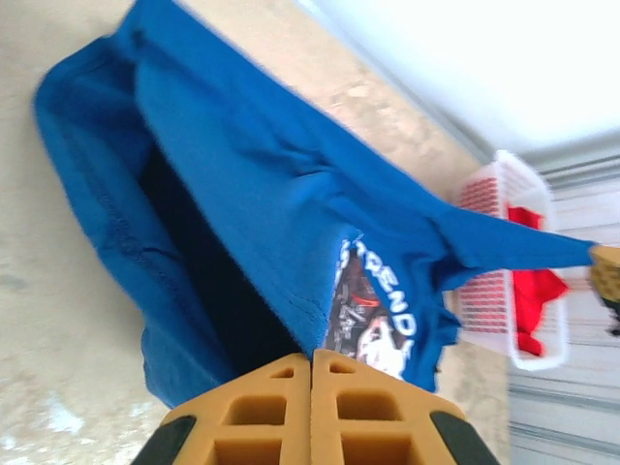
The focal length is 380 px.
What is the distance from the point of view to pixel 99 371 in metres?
0.28

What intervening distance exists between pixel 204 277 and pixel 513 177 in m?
0.63

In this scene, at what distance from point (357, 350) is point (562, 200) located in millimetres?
677

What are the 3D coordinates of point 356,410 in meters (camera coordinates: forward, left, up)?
(0.072, -0.010, -0.035)

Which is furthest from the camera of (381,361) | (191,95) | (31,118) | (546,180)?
(546,180)

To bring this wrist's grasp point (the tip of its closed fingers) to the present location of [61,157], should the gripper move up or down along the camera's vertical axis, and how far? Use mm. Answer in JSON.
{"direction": "up", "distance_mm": 86}

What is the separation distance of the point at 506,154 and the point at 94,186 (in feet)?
2.03

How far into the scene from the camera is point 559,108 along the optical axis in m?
0.76

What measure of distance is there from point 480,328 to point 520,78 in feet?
1.53

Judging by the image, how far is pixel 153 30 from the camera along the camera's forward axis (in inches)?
12.04

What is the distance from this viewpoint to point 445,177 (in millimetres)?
697

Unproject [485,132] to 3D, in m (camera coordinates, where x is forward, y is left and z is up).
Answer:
(0.865, -0.415, 0.226)

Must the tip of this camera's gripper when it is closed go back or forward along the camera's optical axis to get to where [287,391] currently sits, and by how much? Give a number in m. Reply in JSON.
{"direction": "back", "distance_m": 0.023}

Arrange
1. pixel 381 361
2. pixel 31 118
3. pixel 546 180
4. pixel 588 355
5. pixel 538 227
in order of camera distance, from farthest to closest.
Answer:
pixel 546 180 > pixel 588 355 > pixel 538 227 > pixel 381 361 > pixel 31 118

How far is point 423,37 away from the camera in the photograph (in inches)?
24.89

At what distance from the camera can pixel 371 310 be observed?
0.47 m

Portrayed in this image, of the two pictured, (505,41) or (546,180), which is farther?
(546,180)

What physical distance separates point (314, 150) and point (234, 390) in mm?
370

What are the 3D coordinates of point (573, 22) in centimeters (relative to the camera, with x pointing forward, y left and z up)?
(57.4, -41.1, 31.8)

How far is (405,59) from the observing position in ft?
2.24

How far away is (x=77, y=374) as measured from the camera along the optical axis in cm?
27.1

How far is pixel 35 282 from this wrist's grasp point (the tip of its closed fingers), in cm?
25.5

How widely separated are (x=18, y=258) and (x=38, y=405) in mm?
101

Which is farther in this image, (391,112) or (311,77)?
(391,112)

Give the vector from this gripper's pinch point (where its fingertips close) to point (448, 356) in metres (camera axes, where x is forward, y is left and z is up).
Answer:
(0.523, -0.233, -0.174)

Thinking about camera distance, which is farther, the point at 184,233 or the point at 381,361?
the point at 381,361

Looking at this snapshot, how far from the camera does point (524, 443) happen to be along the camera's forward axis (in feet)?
2.49
